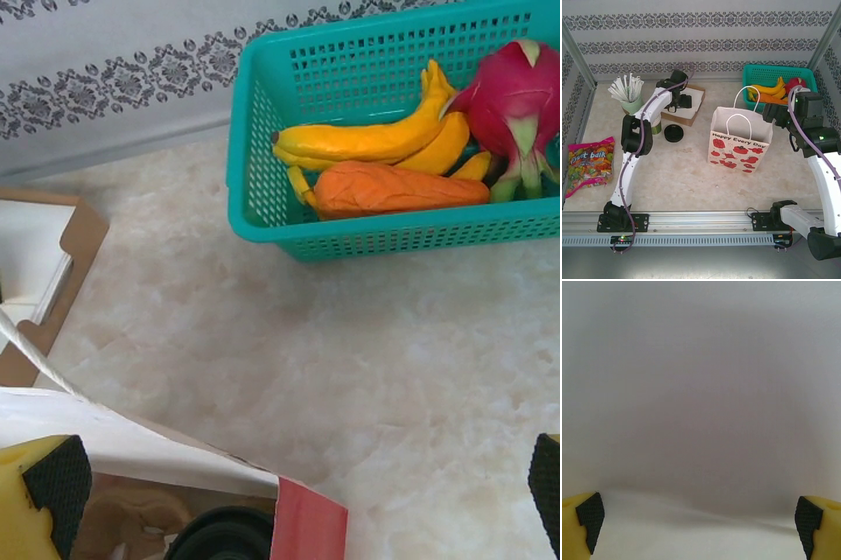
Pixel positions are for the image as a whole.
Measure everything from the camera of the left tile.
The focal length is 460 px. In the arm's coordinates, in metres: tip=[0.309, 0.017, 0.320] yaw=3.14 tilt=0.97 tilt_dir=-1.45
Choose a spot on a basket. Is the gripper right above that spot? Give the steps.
Basket: at (400, 239)
Spot straight below the gripper: (379, 516)
Offset right in the image ≈ 0.041 m
Offset up in the image ≈ 0.226 m
Image right, in the arm's axes = (cos(yaw), sin(yaw)) = (cos(3.14), sin(3.14)) = (-1.000, 0.002)
Image up, in the arm's axes = (-sin(yaw), cos(yaw)) = (-0.002, -1.000)
Move = offset right · image right + offset up · image up = 0.041 · (-1.000, 0.002) + 0.226 · (-0.002, -1.000) = (-0.041, -0.226) m
New position = tip + move = (0.309, 0.017) + (-0.041, -0.226) = (0.268, -0.209) m
Length of the move = √((-0.041)² + (-0.226)²) = 0.230 m
Lined up (within 0.02 m)? 0.230 ≥ 0.02, so no
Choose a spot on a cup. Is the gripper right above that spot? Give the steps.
Cup: at (220, 538)
Spot straight below the gripper: (379, 516)
Offset right in the image ≈ -0.086 m
Offset up in the image ≈ -0.014 m
Image right, in the arm's axes = (cos(yaw), sin(yaw)) = (cos(3.14), sin(3.14)) = (-1.000, 0.002)
Image up, in the arm's axes = (-sin(yaw), cos(yaw)) = (-0.002, -1.000)
Move = offset right · image right + offset up · image up = -0.086 · (-1.000, 0.002) + (-0.014) · (-0.002, -1.000) = (0.086, 0.014) m
New position = tip + move = (0.309, 0.017) + (0.086, 0.014) = (0.395, 0.031) m
Length of the move = √(0.086² + 0.014²) = 0.087 m
Lined up (within 0.02 m)? 0.087 ≥ 0.02, so no
